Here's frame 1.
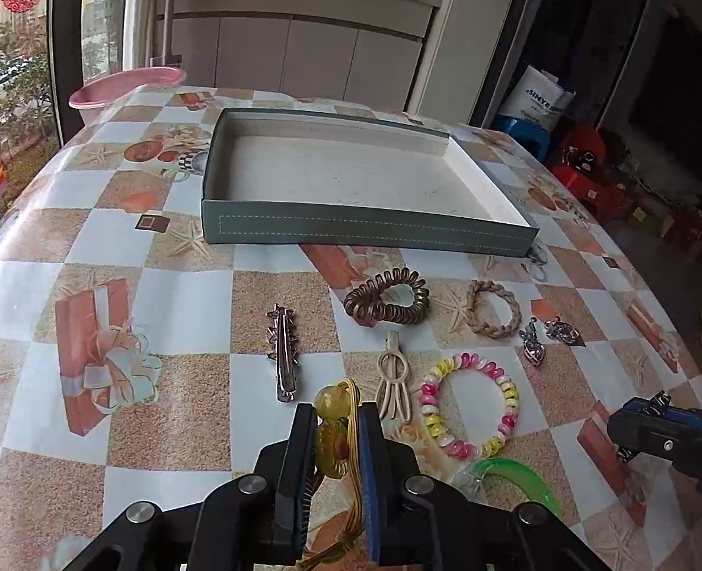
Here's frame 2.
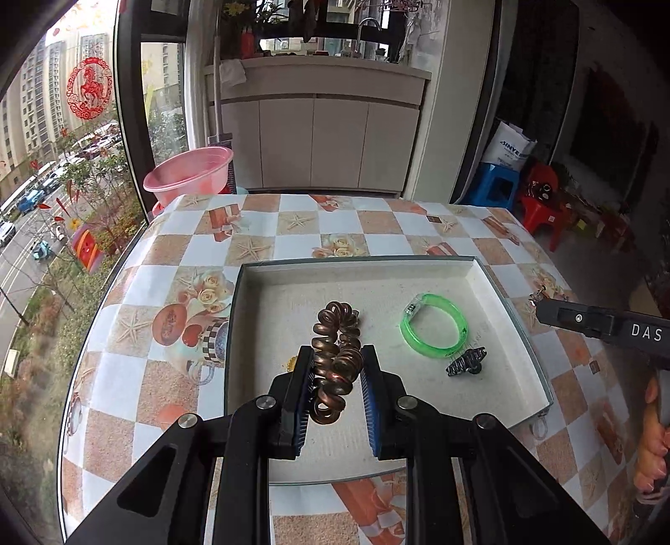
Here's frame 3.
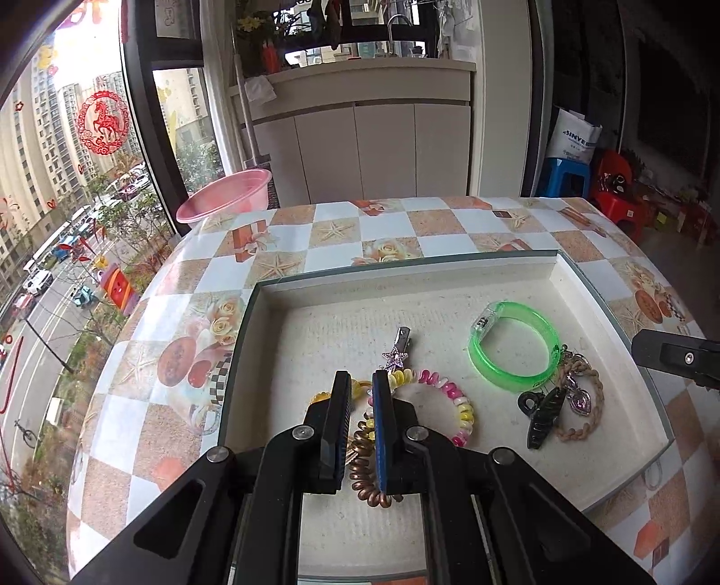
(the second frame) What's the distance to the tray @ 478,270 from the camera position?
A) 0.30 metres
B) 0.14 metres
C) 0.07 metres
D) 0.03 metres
A) 0.30 metres
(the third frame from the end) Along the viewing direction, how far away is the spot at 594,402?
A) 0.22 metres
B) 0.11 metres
A) 0.22 metres
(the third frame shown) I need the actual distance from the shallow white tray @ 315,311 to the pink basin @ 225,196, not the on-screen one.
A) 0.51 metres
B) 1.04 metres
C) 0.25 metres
B) 1.04 metres
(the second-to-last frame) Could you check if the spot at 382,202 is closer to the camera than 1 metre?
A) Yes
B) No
A) Yes
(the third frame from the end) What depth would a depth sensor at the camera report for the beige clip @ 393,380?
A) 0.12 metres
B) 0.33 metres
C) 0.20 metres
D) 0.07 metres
C) 0.20 metres
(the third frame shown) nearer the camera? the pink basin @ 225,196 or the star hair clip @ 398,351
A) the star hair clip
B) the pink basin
A) the star hair clip
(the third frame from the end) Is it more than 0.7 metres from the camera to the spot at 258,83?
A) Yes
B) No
A) Yes
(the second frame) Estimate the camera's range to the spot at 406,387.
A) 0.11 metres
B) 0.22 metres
B) 0.22 metres
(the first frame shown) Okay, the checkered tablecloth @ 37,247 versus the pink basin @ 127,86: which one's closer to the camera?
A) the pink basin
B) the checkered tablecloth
B) the checkered tablecloth
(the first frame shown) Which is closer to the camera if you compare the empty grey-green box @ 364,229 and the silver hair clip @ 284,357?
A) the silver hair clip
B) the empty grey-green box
A) the silver hair clip
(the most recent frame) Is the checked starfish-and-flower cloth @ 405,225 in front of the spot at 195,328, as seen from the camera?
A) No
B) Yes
A) No
